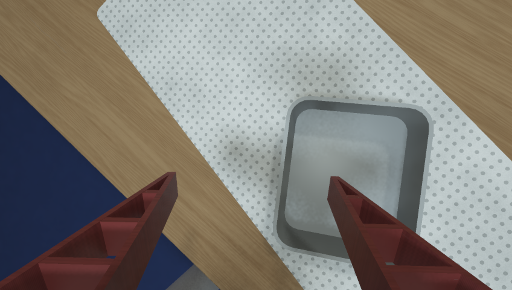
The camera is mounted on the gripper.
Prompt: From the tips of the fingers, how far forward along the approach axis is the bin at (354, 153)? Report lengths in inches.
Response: 4.1 in

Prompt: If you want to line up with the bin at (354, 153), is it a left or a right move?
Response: right

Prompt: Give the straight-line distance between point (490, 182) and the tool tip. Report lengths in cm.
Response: 21.4 cm

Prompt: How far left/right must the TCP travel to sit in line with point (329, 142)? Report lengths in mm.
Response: right by 69 mm

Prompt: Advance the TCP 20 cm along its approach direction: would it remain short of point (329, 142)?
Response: no

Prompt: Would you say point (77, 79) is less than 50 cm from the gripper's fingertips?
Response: yes

